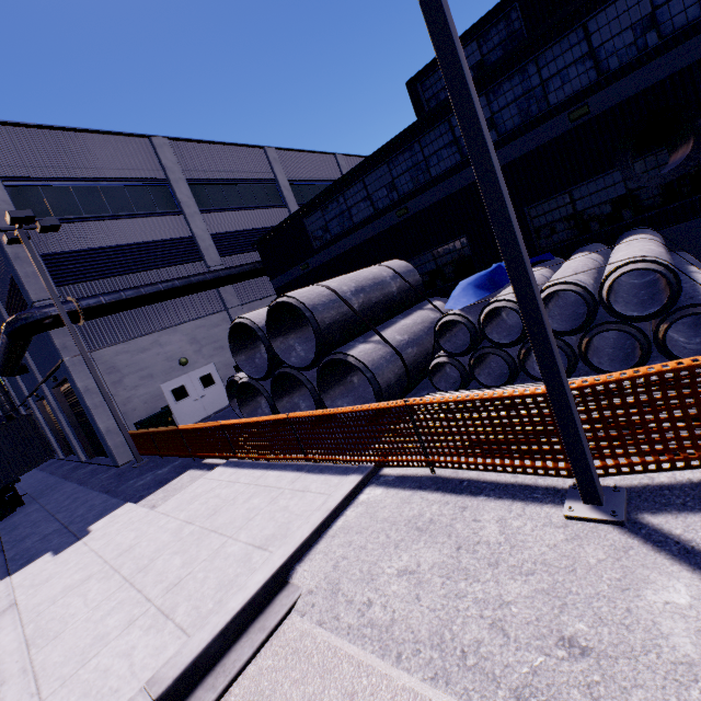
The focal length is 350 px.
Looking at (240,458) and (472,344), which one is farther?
(240,458)

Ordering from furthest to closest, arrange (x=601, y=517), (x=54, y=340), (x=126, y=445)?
1. (x=126, y=445)
2. (x=54, y=340)
3. (x=601, y=517)

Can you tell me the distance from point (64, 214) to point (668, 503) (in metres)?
21.6

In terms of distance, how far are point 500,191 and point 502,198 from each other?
70mm

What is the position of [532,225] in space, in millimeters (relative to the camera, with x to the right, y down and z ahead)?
(5894, -4053, 11328)

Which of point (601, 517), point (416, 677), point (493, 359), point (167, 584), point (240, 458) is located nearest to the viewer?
point (416, 677)

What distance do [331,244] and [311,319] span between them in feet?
29.1

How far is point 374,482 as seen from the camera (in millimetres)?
5930

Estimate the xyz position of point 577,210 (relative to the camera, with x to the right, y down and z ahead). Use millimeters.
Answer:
(6814, -4187, 10508)

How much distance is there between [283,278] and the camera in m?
19.0

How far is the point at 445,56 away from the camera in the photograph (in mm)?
3062

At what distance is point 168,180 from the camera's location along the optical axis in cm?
1931

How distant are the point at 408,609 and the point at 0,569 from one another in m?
10.6

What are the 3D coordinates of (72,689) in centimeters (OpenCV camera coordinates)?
(-311, 379, 392)

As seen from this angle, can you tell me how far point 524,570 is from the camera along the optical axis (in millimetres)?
3355

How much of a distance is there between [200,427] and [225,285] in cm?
1128

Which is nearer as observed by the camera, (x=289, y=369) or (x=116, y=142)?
(x=289, y=369)

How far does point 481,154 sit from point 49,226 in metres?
16.6

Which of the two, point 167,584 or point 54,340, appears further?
point 54,340

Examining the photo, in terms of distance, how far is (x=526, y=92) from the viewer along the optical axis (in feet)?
33.7

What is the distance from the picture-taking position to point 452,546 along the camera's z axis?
397 centimetres

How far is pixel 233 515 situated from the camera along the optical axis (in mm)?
6438

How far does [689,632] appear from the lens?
7.98 ft
